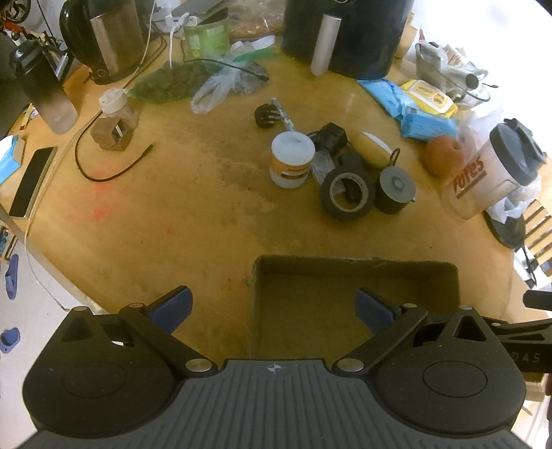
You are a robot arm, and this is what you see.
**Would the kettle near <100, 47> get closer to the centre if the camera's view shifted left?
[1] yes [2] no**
1

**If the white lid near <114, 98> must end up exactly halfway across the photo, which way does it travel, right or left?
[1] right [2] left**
1

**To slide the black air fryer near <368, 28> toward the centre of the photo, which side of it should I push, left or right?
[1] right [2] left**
1

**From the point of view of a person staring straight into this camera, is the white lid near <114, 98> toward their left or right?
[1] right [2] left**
1

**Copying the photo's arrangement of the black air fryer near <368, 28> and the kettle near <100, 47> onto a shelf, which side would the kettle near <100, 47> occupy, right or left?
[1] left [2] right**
1

